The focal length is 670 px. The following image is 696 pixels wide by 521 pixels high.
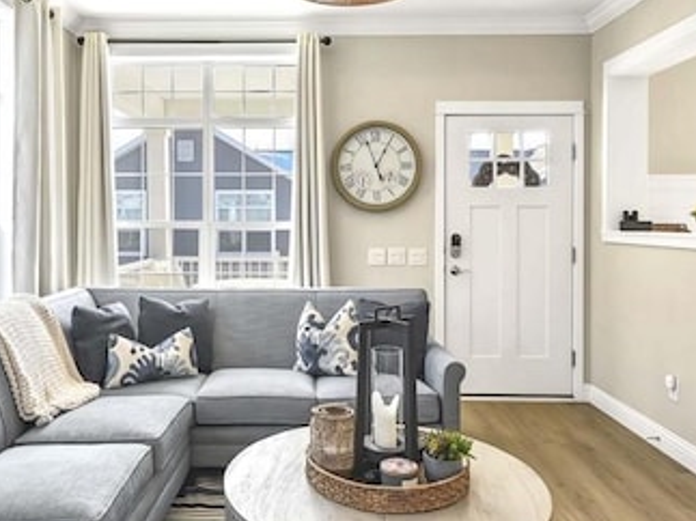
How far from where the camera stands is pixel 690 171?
438 cm

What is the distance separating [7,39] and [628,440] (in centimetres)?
423

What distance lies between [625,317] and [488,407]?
1.06 m

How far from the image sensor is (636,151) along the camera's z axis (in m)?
4.53

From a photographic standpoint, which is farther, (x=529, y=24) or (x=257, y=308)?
(x=529, y=24)

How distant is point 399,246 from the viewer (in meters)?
4.72

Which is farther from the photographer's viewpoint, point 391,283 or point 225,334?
point 391,283

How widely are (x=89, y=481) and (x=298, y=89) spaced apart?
3117 mm

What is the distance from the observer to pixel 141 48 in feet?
14.9

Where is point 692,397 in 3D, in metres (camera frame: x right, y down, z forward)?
(1.74, 0.68, 3.58)

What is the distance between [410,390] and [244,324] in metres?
1.91

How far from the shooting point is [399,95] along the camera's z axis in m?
4.67

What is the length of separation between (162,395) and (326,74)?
2581 mm

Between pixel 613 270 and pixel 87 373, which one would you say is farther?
pixel 613 270

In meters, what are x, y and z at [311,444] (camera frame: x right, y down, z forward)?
(-0.12, 0.57, 2.13)

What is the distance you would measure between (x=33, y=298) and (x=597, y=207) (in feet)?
11.7

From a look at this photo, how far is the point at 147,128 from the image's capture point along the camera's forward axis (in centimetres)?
467

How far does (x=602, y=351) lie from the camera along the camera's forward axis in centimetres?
463

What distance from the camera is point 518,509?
193 cm

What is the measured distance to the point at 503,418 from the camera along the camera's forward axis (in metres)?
4.38

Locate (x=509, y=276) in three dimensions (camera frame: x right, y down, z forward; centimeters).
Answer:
(112, 10, 478)
